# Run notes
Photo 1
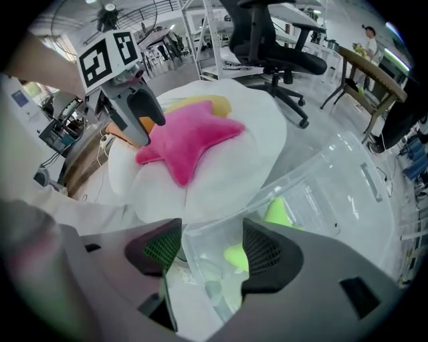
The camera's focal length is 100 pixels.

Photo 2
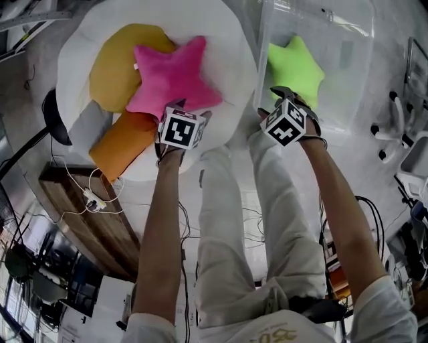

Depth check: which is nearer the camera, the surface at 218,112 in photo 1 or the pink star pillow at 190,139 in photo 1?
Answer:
The pink star pillow at 190,139 in photo 1
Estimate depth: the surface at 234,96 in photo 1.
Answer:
Approx. 41.3 centimeters
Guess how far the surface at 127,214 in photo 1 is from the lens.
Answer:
Approx. 33.0 centimeters
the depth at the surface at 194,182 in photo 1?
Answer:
Approx. 26.6 centimeters
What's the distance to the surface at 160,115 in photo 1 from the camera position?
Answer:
Approx. 20.2 centimeters
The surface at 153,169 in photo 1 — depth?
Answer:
Approx. 32.8 centimeters
